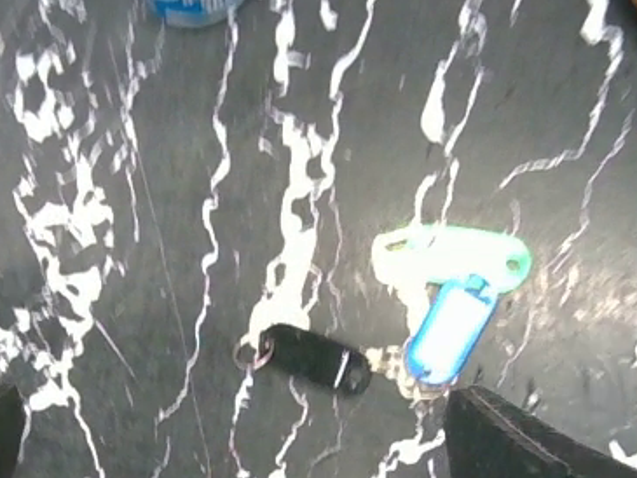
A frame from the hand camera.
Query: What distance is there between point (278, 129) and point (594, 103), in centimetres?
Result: Somewhere around 12.8 centimeters.
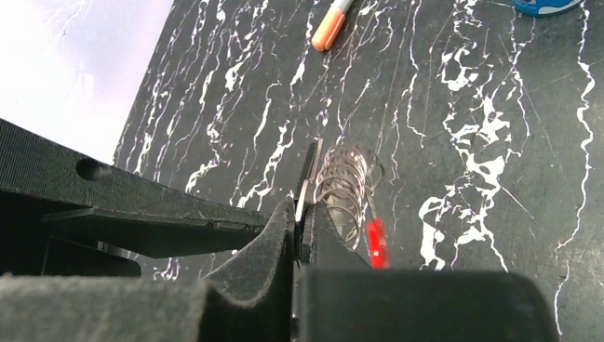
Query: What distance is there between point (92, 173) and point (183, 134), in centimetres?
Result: Somewhere around 44.9 centimeters.
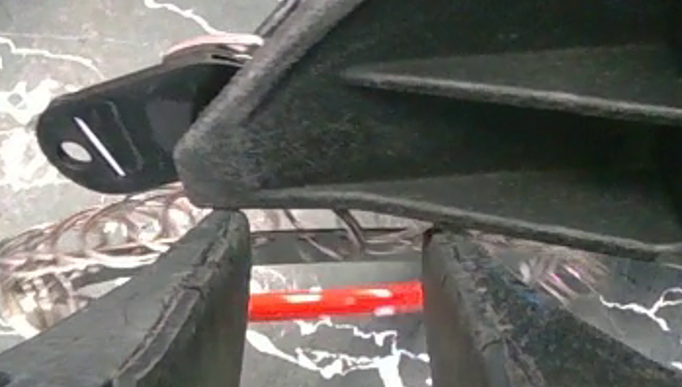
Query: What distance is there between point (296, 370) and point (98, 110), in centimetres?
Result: Somewhere around 18.8 centimeters.
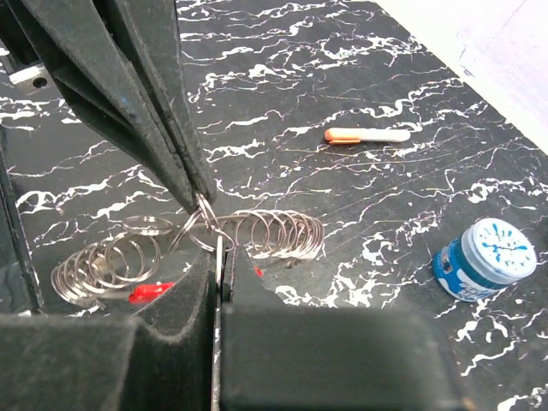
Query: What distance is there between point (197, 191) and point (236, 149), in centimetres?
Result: Somewhere around 31.9 centimeters.
